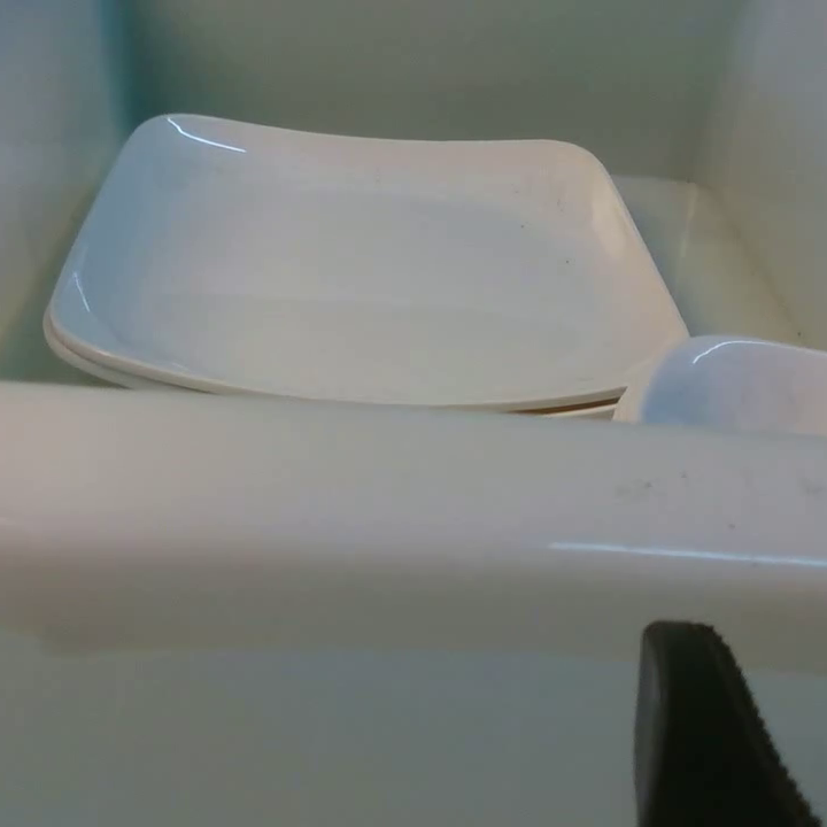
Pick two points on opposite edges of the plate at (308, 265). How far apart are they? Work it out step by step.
Physical size ≈ 22.5 cm
Opposite edges: (74, 244), (664, 286)
Size in pixels = √((664 - 74)² + (286 - 244)²) = 591 px
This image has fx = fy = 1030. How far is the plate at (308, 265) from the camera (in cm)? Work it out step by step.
Distance = focal length × physical size / size in pixels = 1030 × 22.5 / 591 = 39.2 cm
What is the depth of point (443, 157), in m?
0.496
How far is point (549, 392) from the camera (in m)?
0.354
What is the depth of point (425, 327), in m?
0.399
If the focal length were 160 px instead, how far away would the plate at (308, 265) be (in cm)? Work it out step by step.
Distance = focal length × physical size / size in pixels = 160 × 22.5 / 591 = 6.1 cm
